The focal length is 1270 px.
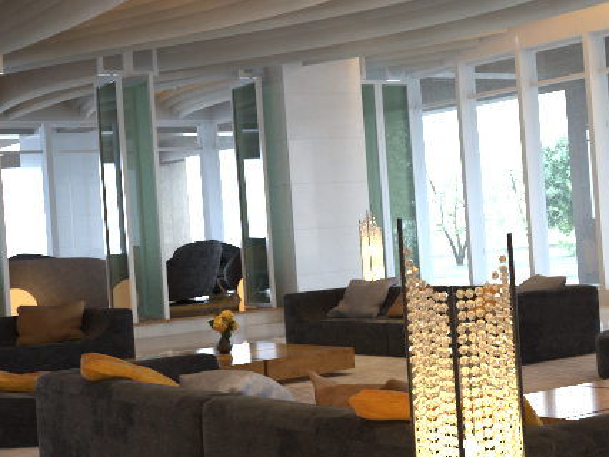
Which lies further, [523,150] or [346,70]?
[346,70]

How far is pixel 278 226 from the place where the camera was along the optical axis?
58.9 feet

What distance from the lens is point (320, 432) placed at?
13.6ft

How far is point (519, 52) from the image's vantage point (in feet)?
55.8

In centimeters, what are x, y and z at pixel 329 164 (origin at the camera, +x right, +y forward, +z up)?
(36, 1791, 89)

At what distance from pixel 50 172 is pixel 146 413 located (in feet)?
62.1

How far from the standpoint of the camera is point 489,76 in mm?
17913

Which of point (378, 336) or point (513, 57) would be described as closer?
point (378, 336)

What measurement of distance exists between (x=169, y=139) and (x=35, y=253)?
422cm

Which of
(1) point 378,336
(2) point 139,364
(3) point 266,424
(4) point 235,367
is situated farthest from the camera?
(1) point 378,336

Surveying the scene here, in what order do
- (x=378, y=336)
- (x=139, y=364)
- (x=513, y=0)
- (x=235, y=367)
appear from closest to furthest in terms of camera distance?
(x=139, y=364), (x=235, y=367), (x=378, y=336), (x=513, y=0)

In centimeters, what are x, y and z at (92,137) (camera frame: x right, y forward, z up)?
(-386, 2439, 169)

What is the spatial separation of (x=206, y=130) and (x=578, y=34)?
10784mm

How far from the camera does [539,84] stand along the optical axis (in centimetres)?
1689

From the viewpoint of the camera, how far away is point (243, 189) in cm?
1844

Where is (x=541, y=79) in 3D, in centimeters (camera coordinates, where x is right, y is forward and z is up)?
(319, 1694, 203)

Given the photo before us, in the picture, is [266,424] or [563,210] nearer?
[266,424]

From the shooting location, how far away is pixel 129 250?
1673cm

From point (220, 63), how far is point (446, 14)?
14.4ft

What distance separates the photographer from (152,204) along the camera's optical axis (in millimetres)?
17105

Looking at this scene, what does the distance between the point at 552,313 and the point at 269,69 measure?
873cm

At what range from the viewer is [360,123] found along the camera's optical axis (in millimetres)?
18201

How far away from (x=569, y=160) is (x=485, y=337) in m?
14.1
